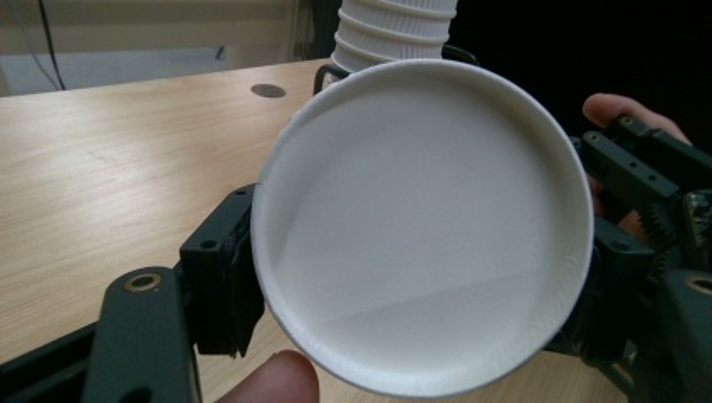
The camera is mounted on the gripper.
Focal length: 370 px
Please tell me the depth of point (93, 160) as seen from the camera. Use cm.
About 32 centimetres.
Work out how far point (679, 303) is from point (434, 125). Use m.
Looks like 0.05 metres.
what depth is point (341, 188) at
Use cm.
Point (341, 188) sits about 8 centimetres away.
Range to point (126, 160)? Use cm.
The camera is 33 centimetres from point (126, 160).
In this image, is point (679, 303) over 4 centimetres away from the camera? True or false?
true
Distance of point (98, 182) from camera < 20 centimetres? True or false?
false
